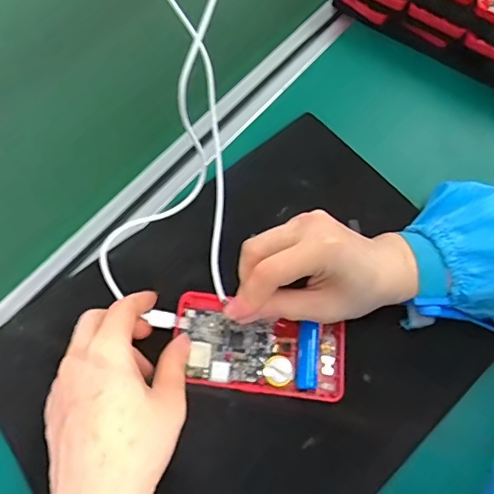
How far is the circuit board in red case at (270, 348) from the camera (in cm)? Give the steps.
Endpoints: (174, 334), (345, 361)
Real size ~ 12.4 cm
Size in pixels = sqrt((345 - 174)**2 + (361 - 334)**2) = 173 px
Focal length ~ 460 px
Depth = focal length * real size / size in pixels = 460 * 12.4 / 173 = 33.0 cm
